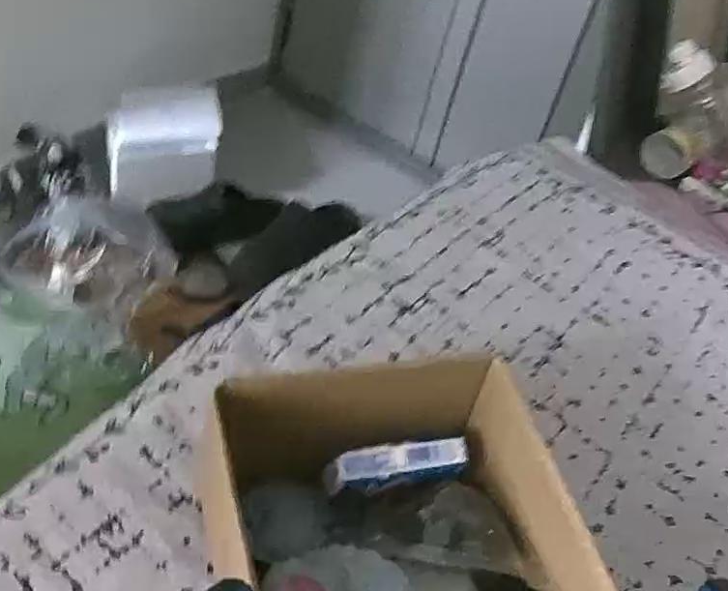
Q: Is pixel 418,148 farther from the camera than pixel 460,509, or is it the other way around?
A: pixel 418,148
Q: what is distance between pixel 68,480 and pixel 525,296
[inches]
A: about 14.3 inches
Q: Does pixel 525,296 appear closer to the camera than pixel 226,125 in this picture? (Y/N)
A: Y
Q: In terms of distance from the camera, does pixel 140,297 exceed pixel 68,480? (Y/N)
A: Y
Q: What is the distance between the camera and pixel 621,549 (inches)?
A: about 16.1 inches
